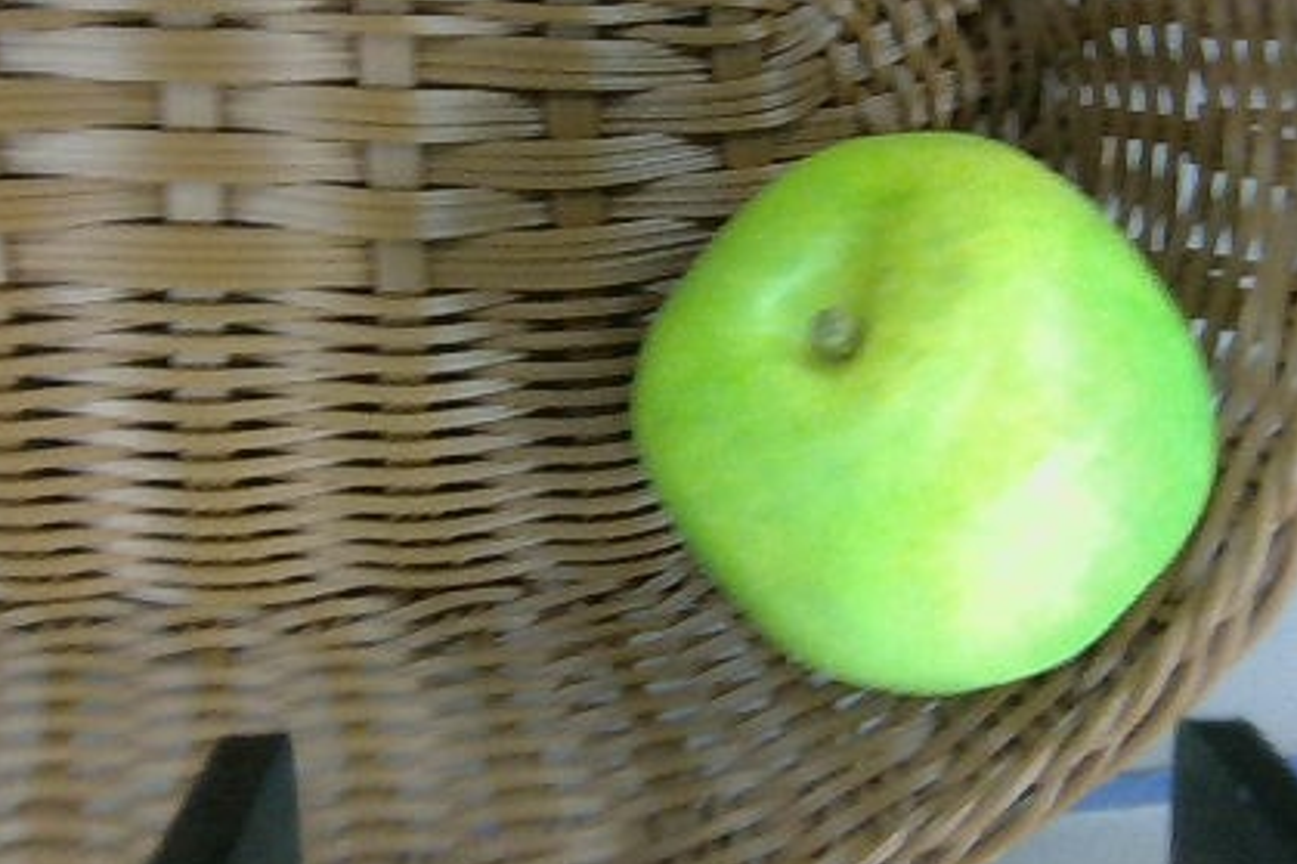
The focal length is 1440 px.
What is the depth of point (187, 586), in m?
0.261
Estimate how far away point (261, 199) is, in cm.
24.1
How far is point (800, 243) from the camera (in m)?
0.217
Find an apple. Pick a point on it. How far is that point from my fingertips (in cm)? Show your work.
Where the fingertips would meet: at (725, 757), depth ≈ 16.0 cm
Apple: at (927, 314), depth ≈ 20.4 cm
Ahead = object depth - fingertip depth = 20.4 - 16.0 = 4.4 cm
Right of the fingertips ≈ 3.2 cm
Down from the fingertips ≈ -4.7 cm
Straight-line distance = sqrt(ahead^2 + right^2 + down^2) = sqrt(4.4^2 + 3.2^2 + (-4.7)^2) = 7.2 cm
